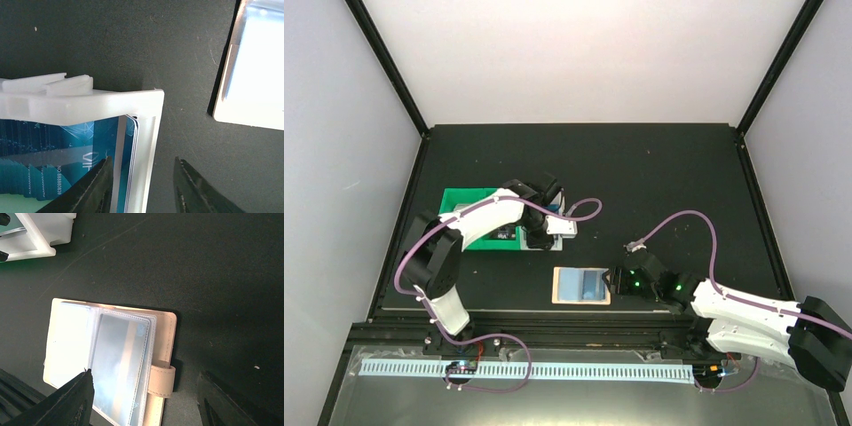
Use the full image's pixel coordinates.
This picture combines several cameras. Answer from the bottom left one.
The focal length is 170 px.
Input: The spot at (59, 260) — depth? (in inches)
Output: roughly 8.7 in
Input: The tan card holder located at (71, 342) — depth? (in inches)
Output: roughly 7.3 in
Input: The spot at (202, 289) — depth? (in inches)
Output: roughly 5.0 in
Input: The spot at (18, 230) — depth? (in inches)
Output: roughly 6.9 in
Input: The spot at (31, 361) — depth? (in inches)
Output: roughly 9.5 in
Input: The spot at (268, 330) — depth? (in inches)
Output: roughly 4.2 in
